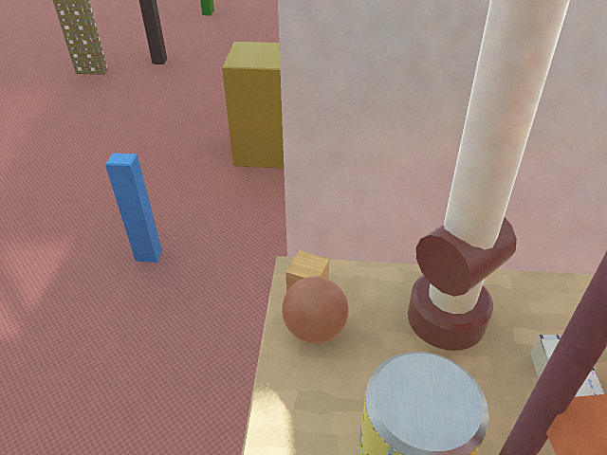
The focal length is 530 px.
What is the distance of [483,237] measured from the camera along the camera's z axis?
0.38 m

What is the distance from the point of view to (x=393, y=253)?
2.419 ft

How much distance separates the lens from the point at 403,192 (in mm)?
665

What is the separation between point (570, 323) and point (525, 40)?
6.33 inches

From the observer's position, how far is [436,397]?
0.29 meters

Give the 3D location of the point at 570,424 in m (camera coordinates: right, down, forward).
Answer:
(0.117, 0.086, 0.232)

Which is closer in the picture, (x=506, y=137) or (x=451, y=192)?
(x=506, y=137)

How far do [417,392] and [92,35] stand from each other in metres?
2.68

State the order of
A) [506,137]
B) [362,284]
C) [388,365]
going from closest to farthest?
[388,365]
[506,137]
[362,284]

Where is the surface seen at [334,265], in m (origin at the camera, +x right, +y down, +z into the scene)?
(0.031, 0.038, 0.529)

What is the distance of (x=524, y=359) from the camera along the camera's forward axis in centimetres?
44.6

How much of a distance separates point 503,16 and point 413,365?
0.651ft

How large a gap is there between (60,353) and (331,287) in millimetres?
1242

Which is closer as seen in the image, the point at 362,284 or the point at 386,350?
the point at 386,350

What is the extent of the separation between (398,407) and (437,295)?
0.561 feet

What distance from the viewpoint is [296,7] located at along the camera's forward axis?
52.3 centimetres

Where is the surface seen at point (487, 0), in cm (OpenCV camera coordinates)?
(17.5, -21.6, 50.3)

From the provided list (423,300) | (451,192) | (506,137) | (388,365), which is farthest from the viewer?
(423,300)

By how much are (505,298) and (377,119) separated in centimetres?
23.9

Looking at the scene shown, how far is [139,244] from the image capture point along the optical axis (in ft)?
5.35

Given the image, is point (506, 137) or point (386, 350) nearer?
point (506, 137)

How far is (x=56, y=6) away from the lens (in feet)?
8.03

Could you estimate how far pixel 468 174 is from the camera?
355 mm
